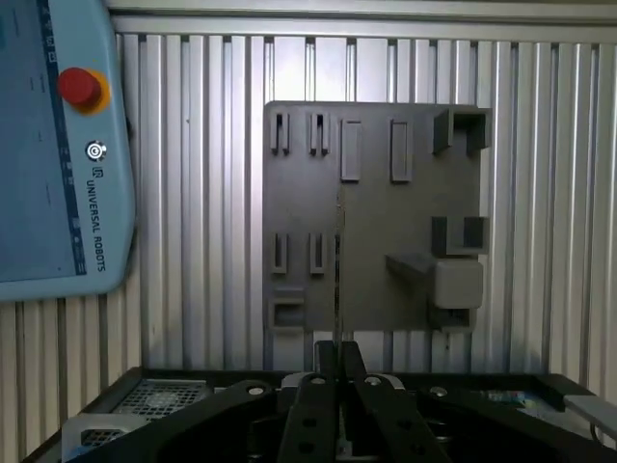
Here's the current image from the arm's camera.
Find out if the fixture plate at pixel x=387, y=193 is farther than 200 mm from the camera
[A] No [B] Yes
B
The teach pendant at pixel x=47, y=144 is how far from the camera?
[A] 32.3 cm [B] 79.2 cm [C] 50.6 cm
A
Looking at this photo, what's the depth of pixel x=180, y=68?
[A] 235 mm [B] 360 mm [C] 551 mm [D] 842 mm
B
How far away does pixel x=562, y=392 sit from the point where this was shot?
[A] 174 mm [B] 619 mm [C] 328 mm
C
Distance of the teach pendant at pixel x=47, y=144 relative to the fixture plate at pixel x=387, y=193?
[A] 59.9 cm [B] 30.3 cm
B
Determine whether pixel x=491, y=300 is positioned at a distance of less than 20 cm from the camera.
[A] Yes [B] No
B
